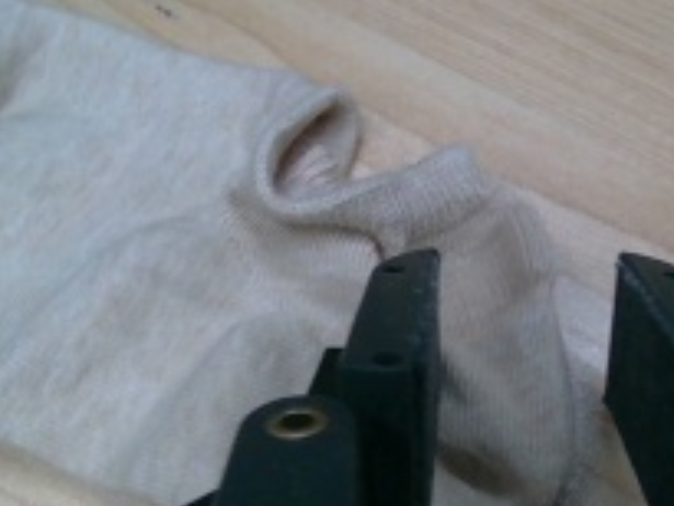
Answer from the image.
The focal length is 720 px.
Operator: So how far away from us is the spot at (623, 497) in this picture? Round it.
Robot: Around 4 in.
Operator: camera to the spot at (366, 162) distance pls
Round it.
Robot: Depth: 5 in.
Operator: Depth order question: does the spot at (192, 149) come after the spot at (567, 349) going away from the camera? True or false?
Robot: true
